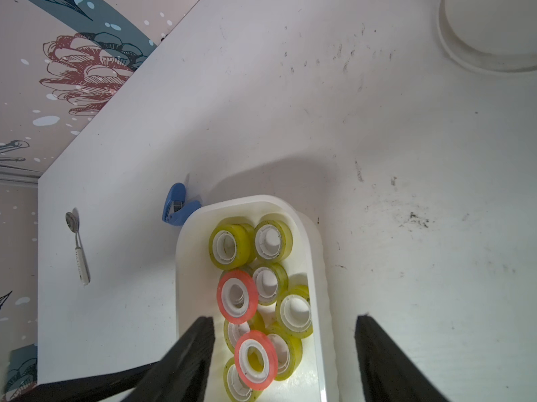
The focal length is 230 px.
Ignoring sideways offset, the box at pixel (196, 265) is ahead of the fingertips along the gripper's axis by 141 millimetres.
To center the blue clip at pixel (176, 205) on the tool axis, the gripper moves 162 millimetres to the left and 73 millimetres down.
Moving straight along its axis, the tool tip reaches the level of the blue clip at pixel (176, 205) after 239 millimetres.
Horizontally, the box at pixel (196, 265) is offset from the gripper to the left.
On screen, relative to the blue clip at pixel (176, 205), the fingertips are lower.
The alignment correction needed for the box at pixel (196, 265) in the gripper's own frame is 101 millimetres to the left and 96 millimetres down.
